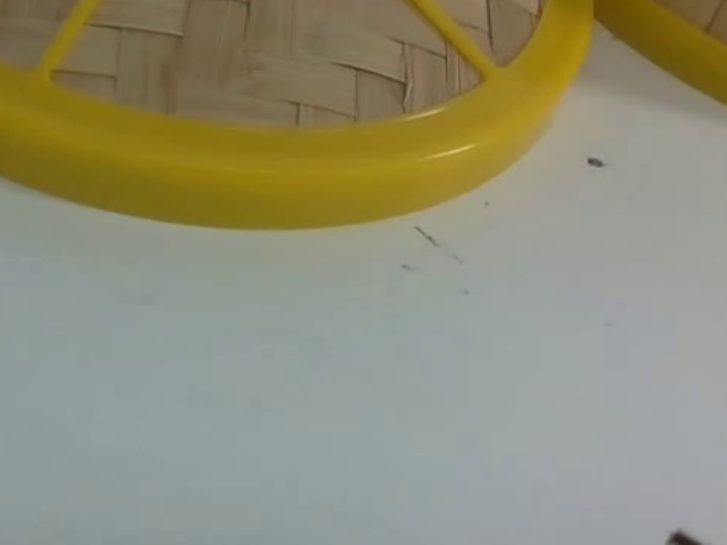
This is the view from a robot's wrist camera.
**Question:** By what amount is the spot at pixel (x=516, y=412) deeper than the spot at pixel (x=60, y=522) in m? Just the number.
**Answer:** 0.050

**Question:** If I drew a straight line from the spot at pixel (x=527, y=275) to the spot at pixel (x=203, y=234), how long would it be in m? Just the number.
**Answer:** 0.076

**Question:** What is the true 3D distance from the spot at pixel (x=675, y=66) to the spot at pixel (x=60, y=522) in m? Just the number.
**Answer:** 0.242

**Question:** How far away does the spot at pixel (x=565, y=293) sit from the point where this was shot in m? Just the number.
**Answer:** 0.326

**Question:** Can you tell if the spot at pixel (x=527, y=275) is more than 0.2m away from the camera?
**Answer:** Yes.

**Question:** Does the spot at pixel (x=675, y=66) lie farther from the camera than the spot at pixel (x=203, y=234)?
**Answer:** Yes.

**Question:** From where this photo was taken, how far away is the spot at pixel (x=431, y=147) in m? Just the number.
**Answer:** 0.326

